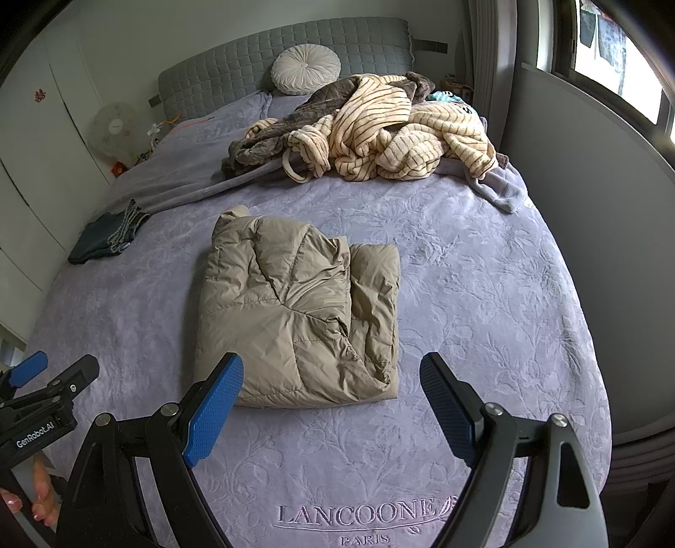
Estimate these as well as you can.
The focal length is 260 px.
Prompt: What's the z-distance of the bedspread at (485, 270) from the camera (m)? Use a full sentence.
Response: The camera sees the bedspread at (485, 270) at a depth of 0.421 metres.

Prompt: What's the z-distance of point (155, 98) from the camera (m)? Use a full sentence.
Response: The camera sees point (155, 98) at a depth of 1.225 metres.

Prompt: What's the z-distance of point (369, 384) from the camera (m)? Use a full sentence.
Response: The camera sees point (369, 384) at a depth of 0.254 metres.

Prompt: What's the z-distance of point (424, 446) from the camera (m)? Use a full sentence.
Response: The camera sees point (424, 446) at a depth of 0.292 metres.

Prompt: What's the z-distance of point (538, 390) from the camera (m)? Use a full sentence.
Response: The camera sees point (538, 390) at a depth of 0.286 metres.

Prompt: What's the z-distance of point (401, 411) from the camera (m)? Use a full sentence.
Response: The camera sees point (401, 411) at a depth of 0.327 metres.

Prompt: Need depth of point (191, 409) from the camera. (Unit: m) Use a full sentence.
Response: The range from the camera to point (191, 409) is 0.074 metres.

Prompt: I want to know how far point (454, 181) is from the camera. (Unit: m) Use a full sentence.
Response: In this image, the depth of point (454, 181) is roughly 0.576 metres.

